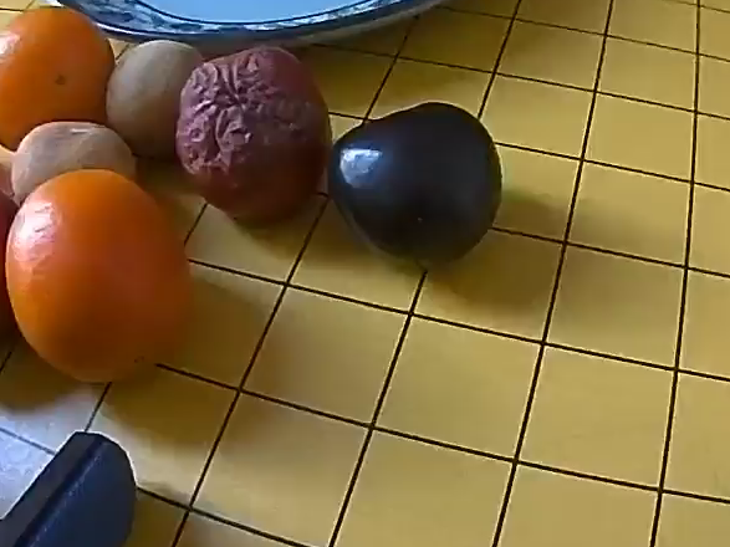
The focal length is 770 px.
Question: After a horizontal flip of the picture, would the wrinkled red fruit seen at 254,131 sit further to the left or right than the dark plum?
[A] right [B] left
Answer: [A] right

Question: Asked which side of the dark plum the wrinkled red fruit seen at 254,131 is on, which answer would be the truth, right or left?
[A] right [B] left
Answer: [B] left

